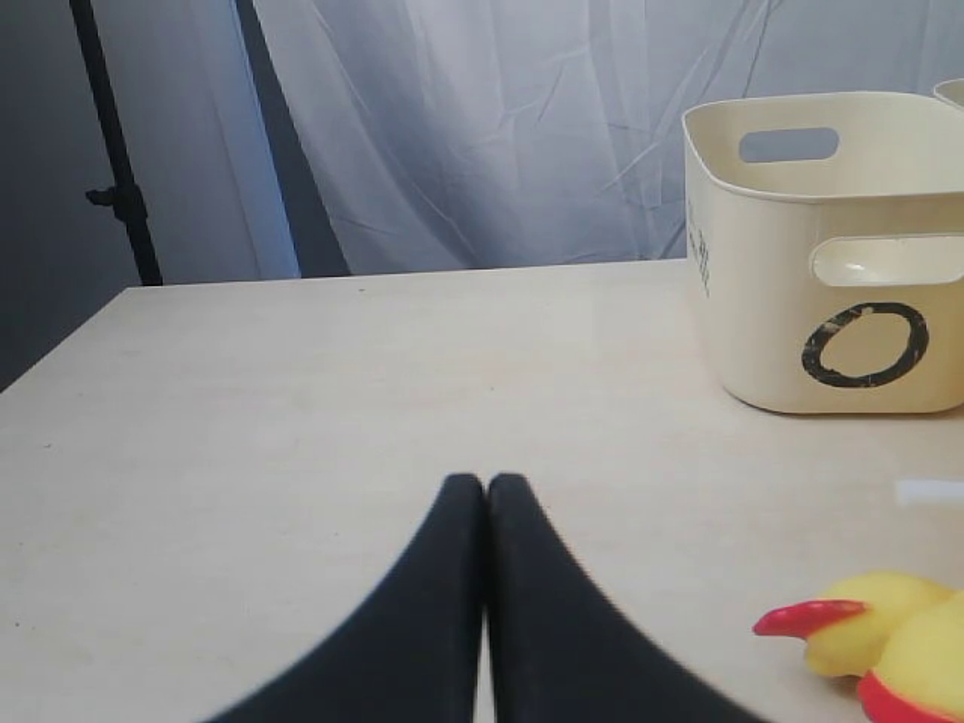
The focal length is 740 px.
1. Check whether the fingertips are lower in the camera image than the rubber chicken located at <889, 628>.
no
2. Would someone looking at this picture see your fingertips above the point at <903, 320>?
no
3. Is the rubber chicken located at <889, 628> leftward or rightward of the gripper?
right
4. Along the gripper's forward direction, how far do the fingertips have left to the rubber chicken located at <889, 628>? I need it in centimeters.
10.9
